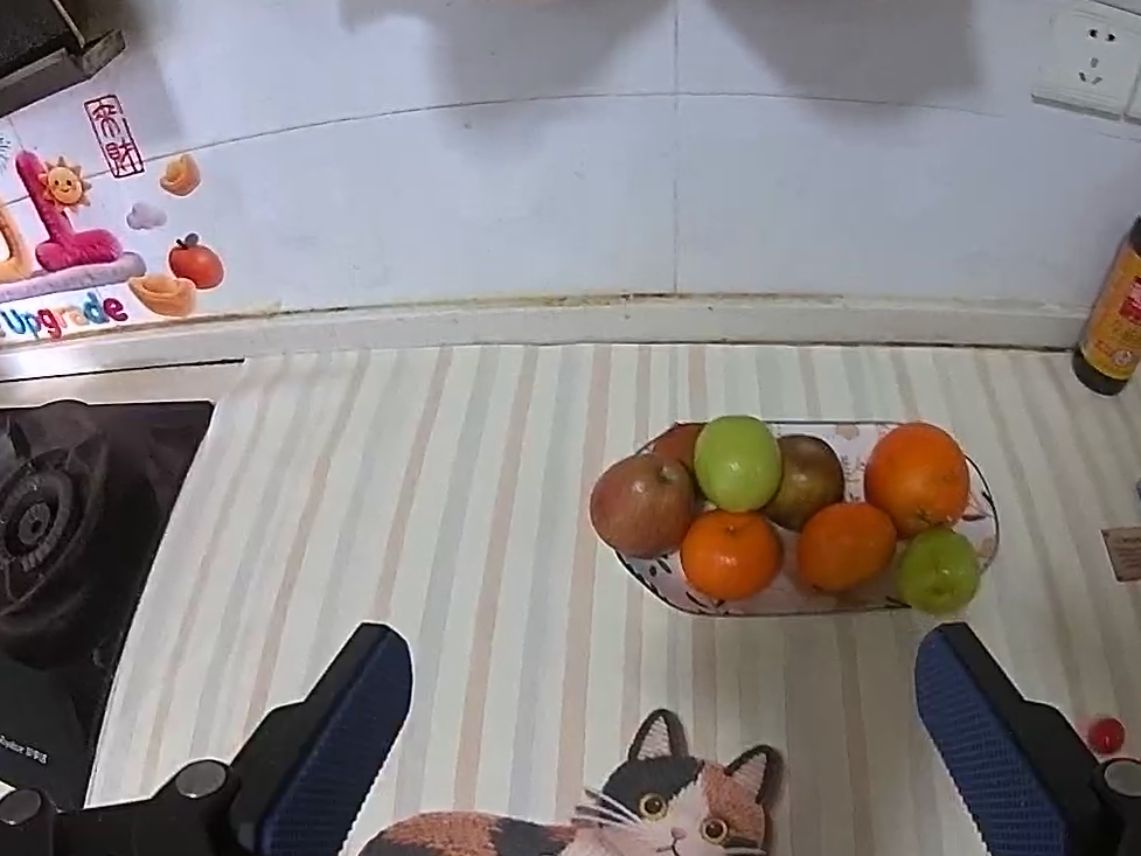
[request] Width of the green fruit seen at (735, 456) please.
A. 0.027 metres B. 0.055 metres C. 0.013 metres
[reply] B
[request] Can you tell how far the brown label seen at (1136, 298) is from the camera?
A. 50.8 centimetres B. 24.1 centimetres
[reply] A
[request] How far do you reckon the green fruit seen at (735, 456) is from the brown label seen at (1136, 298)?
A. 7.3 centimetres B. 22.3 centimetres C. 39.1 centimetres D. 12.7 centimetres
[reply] C
